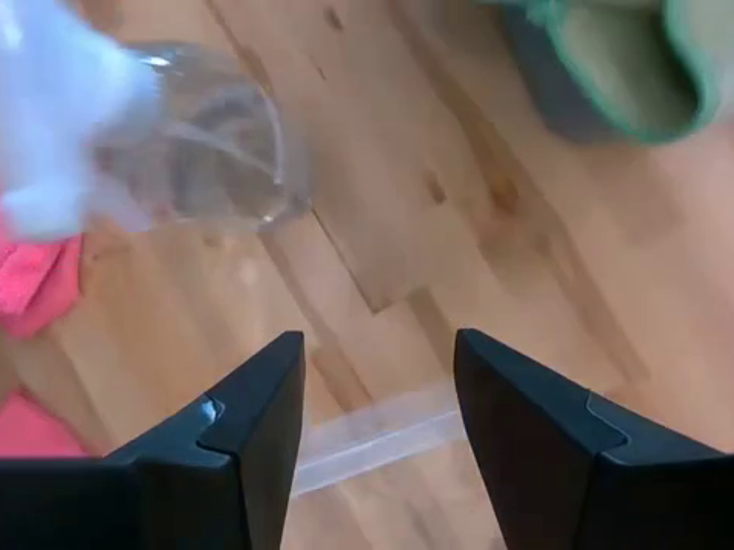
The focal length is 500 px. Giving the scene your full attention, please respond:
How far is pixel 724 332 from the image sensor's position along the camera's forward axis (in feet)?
1.147

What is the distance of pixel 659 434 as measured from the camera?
0.065 m

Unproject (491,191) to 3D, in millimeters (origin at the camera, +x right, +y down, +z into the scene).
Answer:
(88, -59, 356)

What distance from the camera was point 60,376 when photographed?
37.8 cm

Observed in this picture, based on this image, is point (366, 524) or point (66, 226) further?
point (366, 524)

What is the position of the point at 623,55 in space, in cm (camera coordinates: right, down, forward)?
(11.4, -9.8, 22.4)

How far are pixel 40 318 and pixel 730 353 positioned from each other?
0.496m

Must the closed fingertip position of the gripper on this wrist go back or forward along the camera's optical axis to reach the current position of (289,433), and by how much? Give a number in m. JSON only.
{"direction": "back", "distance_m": 0.023}

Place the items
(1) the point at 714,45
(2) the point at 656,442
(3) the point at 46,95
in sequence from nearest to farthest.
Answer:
(2) the point at 656,442, (3) the point at 46,95, (1) the point at 714,45

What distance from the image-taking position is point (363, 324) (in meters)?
0.365

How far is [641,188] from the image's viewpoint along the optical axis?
349mm

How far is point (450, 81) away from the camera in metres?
0.355

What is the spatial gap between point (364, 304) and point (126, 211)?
0.742 feet

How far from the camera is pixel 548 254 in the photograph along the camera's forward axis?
13.99 inches

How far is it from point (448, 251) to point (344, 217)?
0.079m

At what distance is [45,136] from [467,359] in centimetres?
11.1

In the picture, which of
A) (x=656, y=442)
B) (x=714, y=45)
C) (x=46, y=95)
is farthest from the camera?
(x=714, y=45)

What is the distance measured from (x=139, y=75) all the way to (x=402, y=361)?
26.2 cm

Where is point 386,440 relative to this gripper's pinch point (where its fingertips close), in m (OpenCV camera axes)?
(0.008, 0.103, 0.255)

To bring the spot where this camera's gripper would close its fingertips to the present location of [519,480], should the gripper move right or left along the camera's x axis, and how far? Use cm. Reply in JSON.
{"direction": "right", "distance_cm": 1.8}

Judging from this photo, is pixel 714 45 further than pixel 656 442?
Yes

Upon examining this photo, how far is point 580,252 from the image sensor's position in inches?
13.94

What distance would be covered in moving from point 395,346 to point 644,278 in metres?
0.179

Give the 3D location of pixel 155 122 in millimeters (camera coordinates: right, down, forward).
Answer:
(-74, -53, 171)

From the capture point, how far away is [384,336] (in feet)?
1.195

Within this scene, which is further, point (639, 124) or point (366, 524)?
point (366, 524)

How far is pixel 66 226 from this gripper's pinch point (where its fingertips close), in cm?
8.6
